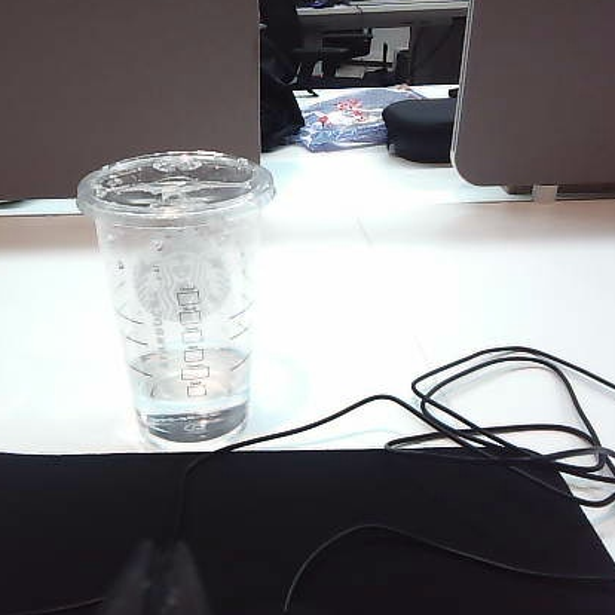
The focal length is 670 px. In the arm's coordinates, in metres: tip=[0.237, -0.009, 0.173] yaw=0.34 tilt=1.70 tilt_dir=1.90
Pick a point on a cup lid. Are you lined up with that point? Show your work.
Cup lid: at (173, 186)
Spot straight below the gripper: below the image
Gap right in the image ≈ -0.022 m
Gap up in the image ≈ 0.242 m
Image right, in the arm's axes = (cos(yaw), sin(yaw)) = (cos(0.34), sin(0.34)) = (0.943, 0.333)
Image up, in the arm's axes = (-sin(yaw), cos(yaw)) = (-0.333, 0.943)
Move = gap right × image right + gap up × image up = -0.022 × (0.943, 0.333) + 0.242 × (-0.333, 0.943) = (-0.101, 0.221) m
Target = tip + move = (0.237, -0.009) + (-0.101, 0.221) = (0.136, 0.212) m
Length of the move = √((-0.101)² + 0.221²) = 0.243 m
Lined up (within 0.02 m)? 0.243 ≥ 0.02, so no
